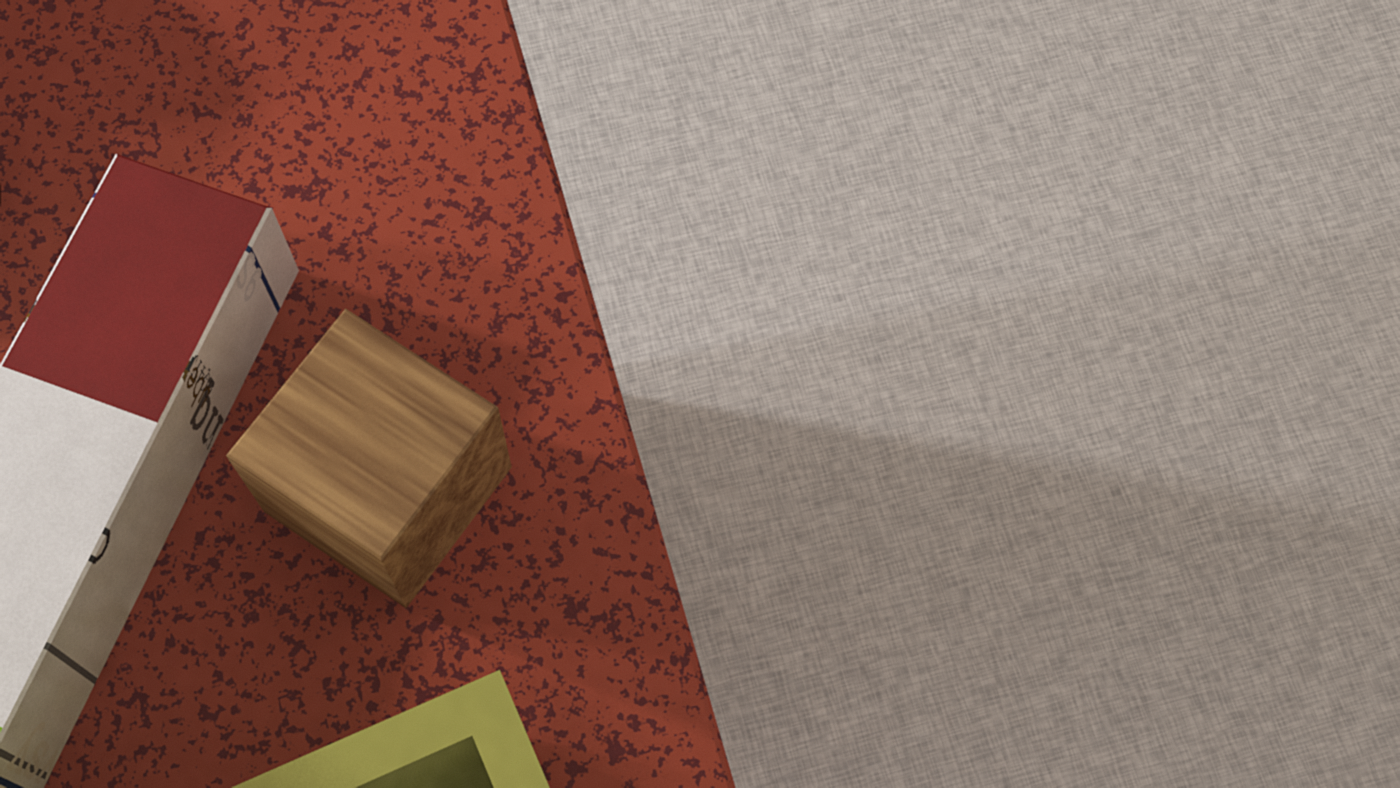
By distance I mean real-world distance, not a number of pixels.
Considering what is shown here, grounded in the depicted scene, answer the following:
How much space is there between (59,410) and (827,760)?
97.3cm

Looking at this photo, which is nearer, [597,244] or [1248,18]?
[597,244]

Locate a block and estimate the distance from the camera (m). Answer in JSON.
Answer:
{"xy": [374, 457], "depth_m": 0.412}

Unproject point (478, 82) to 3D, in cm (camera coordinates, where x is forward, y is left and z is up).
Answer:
(49.9, 6.1, 8.6)

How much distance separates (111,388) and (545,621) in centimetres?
11.8

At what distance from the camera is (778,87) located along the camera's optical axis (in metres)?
1.528

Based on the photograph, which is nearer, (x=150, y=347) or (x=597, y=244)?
(x=150, y=347)

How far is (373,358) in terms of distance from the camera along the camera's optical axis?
42.0 centimetres

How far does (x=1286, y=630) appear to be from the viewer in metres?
1.369

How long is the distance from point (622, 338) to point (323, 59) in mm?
944

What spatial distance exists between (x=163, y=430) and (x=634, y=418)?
997mm

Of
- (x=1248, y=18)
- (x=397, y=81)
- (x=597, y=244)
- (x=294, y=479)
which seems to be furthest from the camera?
(x=1248, y=18)

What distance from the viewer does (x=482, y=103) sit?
0.496 metres

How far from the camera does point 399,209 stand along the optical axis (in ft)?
1.588

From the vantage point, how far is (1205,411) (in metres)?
1.432

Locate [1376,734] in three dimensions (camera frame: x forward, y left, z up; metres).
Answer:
(1.342, -0.505, -0.254)

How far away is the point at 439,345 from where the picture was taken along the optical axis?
0.470 m

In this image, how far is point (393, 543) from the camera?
1.329 ft
